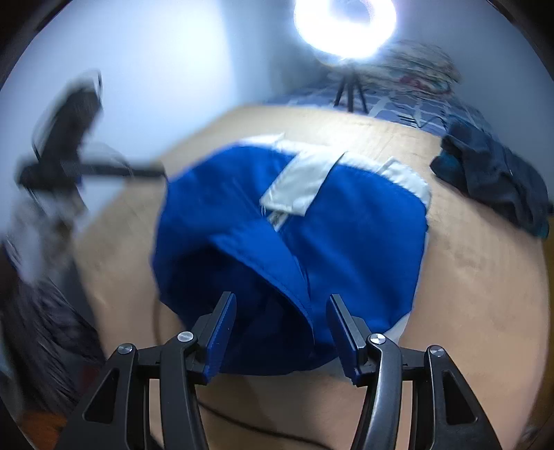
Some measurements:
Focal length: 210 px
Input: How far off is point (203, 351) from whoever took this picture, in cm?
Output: 6.8 centimetres from the camera.
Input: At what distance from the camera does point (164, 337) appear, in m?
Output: That's 0.213 metres.
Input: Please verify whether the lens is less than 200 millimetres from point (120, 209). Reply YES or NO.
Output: NO
